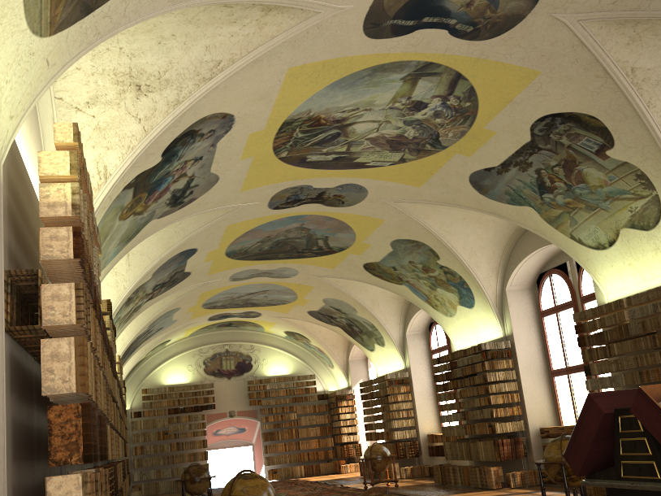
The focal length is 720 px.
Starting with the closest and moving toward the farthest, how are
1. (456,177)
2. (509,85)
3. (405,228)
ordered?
(509,85) → (456,177) → (405,228)

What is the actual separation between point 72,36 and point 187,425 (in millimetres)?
29385

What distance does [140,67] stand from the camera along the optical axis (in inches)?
368

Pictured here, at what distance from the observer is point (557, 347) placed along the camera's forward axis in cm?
1951

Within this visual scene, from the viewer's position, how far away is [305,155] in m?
14.8

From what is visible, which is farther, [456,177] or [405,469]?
[405,469]

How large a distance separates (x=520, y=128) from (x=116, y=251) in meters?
7.86

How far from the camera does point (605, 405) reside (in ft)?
21.0

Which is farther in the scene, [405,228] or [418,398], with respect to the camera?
[418,398]

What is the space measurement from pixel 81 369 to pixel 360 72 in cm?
750

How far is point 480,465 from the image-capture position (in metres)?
21.9

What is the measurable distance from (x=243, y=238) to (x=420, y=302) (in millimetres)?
6826

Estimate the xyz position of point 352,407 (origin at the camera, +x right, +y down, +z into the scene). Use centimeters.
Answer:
(102, 762, 3418)

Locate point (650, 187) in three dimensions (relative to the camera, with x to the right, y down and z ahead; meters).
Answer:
(5.82, -1.09, 13.41)

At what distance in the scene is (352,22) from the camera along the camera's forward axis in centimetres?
1014

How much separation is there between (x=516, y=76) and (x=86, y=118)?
6915 millimetres

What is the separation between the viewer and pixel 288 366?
3617 cm

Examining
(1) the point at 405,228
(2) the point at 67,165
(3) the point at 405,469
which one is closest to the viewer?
(2) the point at 67,165

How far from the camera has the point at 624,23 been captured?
10629mm

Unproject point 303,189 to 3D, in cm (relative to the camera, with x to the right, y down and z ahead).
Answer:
(-64, -137, 1690)

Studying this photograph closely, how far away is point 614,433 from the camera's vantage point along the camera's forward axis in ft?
20.8

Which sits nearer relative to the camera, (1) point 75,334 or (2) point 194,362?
(1) point 75,334

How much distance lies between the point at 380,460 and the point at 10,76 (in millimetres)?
19598
